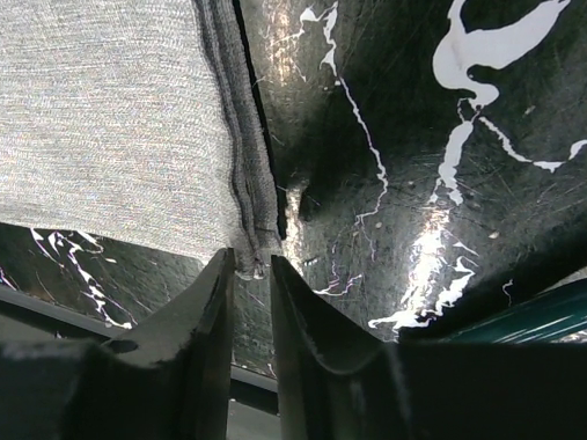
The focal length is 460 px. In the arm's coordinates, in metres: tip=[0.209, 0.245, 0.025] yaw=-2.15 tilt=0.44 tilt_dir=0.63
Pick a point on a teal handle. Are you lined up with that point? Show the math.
Teal handle: pixel (577, 306)
Going straight down, the gripper lands at: (265, 235)
Offset right in the picture ≈ 0.090 m
Offset up in the picture ≈ 0.016 m, after correcting for the viewing angle (in raw pixels, the point is below the landing spot)
Picture right, in the arm's axes = (cos(yaw), sin(yaw)) = (cos(-2.15), sin(-2.15)) = (-0.547, -0.837)
Picture up, in the arm's axes = (-sin(yaw), cos(yaw)) = (0.837, -0.547)
Move = offset right × picture right + offset up × picture up = 0.090 × (-0.547, -0.837) + 0.016 × (0.837, -0.547) = (-0.036, -0.084) m
Target = tip + move = (0.209, 0.245) + (-0.036, -0.084) = (0.173, 0.161) m
Distance to move = √((-0.036)² + (-0.084)²) = 0.091 m
Lined up (within 0.02 m)? 0.091 ≥ 0.02, so no
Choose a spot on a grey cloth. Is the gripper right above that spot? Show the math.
Grey cloth: pixel (65, 77)
Going straight down, the gripper lands at: (265, 235)
Offset right in the picture ≈ -0.067 m
Offset up in the picture ≈ 0.049 m
Picture right, in the arm's axes = (cos(yaw), sin(yaw)) = (cos(-2.15), sin(-2.15)) = (-0.547, -0.837)
Picture up, in the arm's axes = (-sin(yaw), cos(yaw)) = (0.837, -0.547)
Move = offset right × picture right + offset up × picture up = -0.067 × (-0.547, -0.837) + 0.049 × (0.837, -0.547) = (0.078, 0.029) m
Target = tip + move = (0.209, 0.245) + (0.078, 0.029) = (0.287, 0.274) m
Distance to move = √(0.078² + 0.029²) = 0.083 m
Lined up (within 0.02 m)? 0.083 ≥ 0.02, so no
